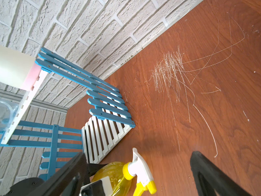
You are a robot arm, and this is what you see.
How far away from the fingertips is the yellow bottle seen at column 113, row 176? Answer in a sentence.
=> The Euclidean distance from the gripper fingertips to the yellow bottle seen at column 113, row 176 is 232 millimetres.
